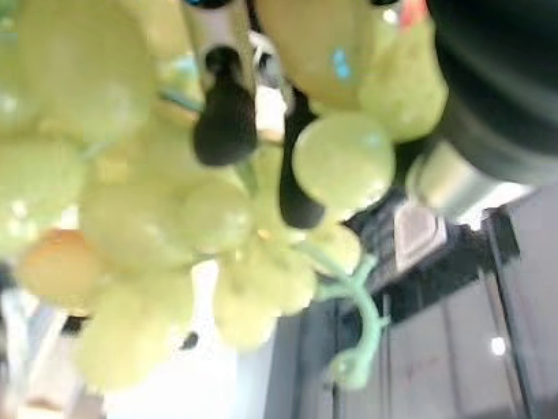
Q: Which of the point at (197, 26) and the point at (310, 234) is the camera farther from?
A: the point at (310, 234)
Q: Could you estimate how far the point at (325, 92) is from the camera? In cm, please.
A: approx. 10.1 cm
Q: i need the depth for the point at (318, 221)
In cm, please.
A: approx. 11.8 cm
Q: What is the depth value of the point at (55, 240)? In cm, please.
A: approx. 12.7 cm
Q: Distance of the point at (118, 133) from the lens? In cm, please.
A: approx. 10.3 cm
Q: I'd like to know the distance between the point at (325, 92) and the point at (373, 0). In cm, please.
A: approx. 2.4 cm
Q: How much distance separates the camera from the point at (373, 0)? In cm, please.
A: approx. 9.7 cm
